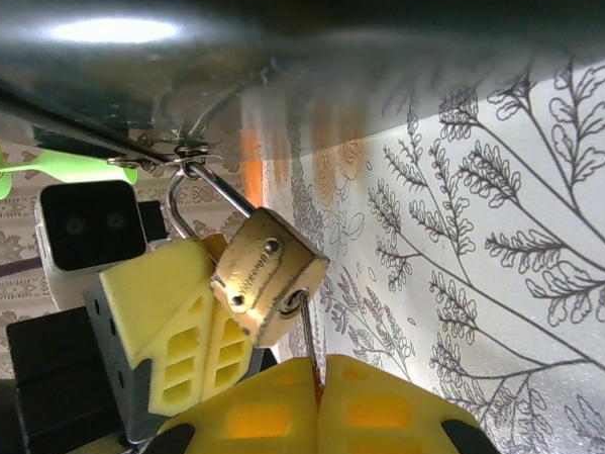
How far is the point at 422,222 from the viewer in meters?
0.098

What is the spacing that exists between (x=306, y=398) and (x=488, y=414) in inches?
1.50

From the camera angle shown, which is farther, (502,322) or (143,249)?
(143,249)

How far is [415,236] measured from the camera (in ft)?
0.336

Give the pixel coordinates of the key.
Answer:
(308, 332)

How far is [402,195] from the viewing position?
0.108 metres

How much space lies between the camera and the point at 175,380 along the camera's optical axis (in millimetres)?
128

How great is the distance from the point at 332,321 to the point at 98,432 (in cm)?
10.8

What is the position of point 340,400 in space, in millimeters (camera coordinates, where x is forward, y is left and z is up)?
(70, -7, -31)

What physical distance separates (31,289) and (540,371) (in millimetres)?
824

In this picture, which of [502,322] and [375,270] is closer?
[502,322]

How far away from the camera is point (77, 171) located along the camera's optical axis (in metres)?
0.499

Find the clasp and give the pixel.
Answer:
(194, 152)

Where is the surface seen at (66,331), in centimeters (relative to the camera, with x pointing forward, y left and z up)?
(16.0, 9.5, -4.2)

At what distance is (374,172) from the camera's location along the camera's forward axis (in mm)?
126

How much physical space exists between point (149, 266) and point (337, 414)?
3.15 inches

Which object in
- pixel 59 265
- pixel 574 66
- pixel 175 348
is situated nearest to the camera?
pixel 574 66

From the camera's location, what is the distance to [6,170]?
1.667 ft

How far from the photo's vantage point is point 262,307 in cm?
10.7
